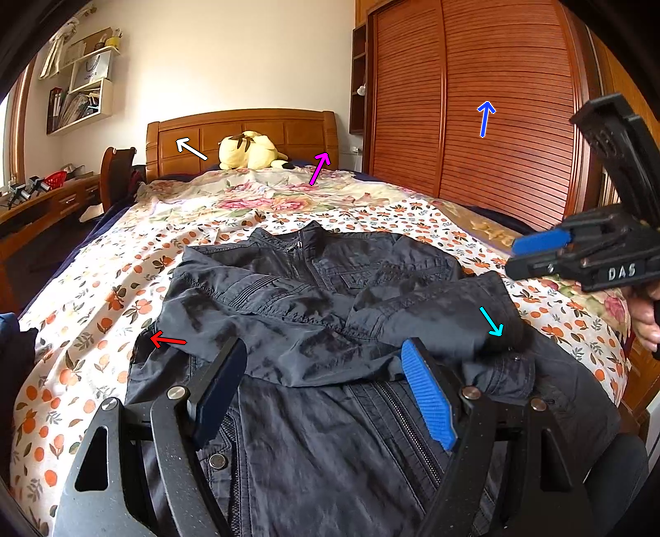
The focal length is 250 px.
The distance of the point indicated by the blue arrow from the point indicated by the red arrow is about 47.7 inches.
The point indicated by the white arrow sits 52.4 inches from the camera.
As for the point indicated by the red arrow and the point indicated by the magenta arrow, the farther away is the point indicated by the magenta arrow.
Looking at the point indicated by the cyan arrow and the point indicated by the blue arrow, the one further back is the point indicated by the blue arrow.
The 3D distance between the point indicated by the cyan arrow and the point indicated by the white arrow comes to 74.3 inches.
